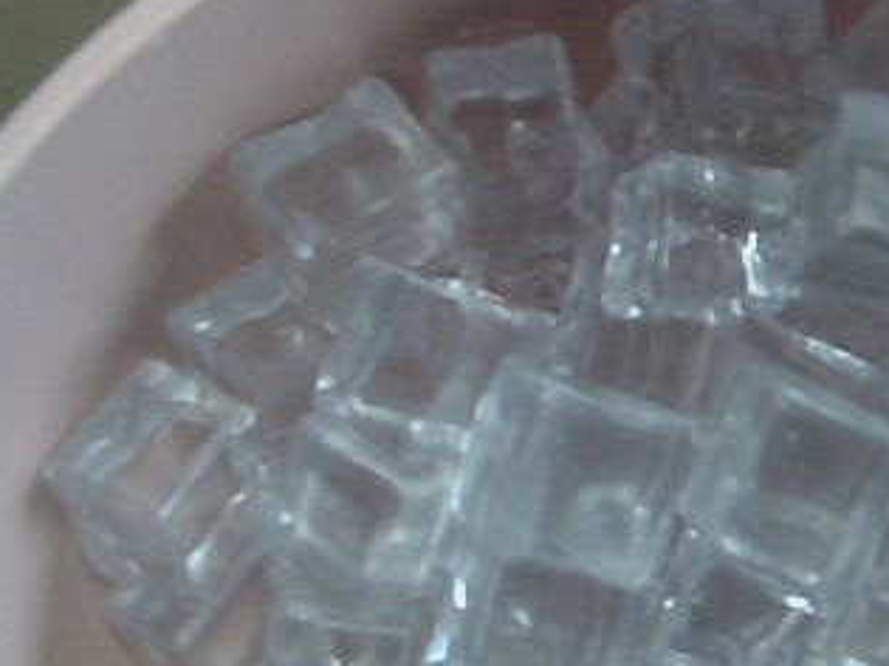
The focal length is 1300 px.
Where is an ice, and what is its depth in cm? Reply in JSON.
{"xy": [571, 481], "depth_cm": 16.9}
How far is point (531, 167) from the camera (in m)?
0.18
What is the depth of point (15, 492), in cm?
16.4
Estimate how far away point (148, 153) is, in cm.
14.6
